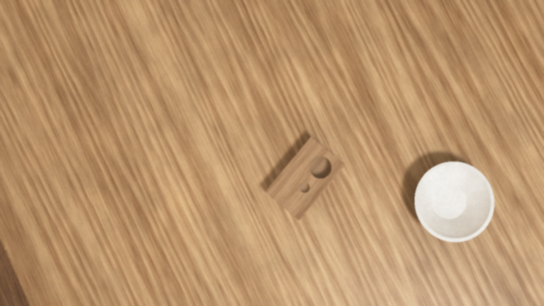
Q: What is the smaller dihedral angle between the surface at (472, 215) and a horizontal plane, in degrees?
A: 37
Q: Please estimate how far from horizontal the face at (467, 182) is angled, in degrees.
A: 38
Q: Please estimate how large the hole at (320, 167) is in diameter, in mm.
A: 24
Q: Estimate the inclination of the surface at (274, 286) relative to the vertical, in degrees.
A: 90
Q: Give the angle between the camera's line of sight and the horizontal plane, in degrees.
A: 86
